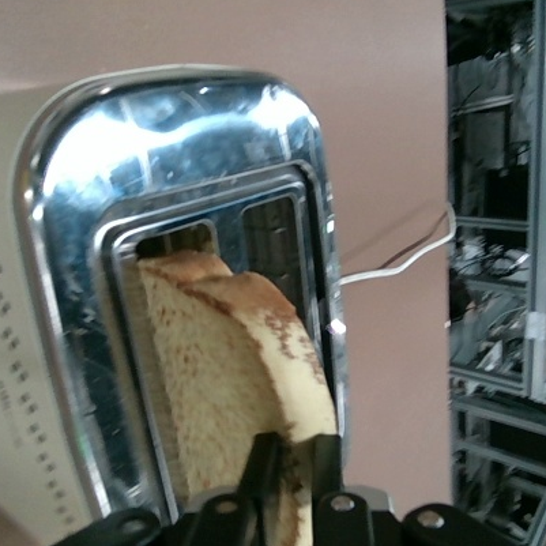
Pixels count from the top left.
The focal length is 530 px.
Q1. How far left/right must the TCP travel to sit in line with the toaster, in centimeters?
A1. Taken left-right from the claw, the toaster is located 7.8 centimeters left.

Q2. How far are you from the bread? Measure from the fingertips. In centimeters, please.
A2. Right now, the bread is 3.5 centimeters from the gripper tips.

Q3. vertical gripper-frame offset to the toaster, in centimeters?
A3. In the gripper's frame, the toaster sits relative to its pointing line, up or down, at 8.3 centimeters up.

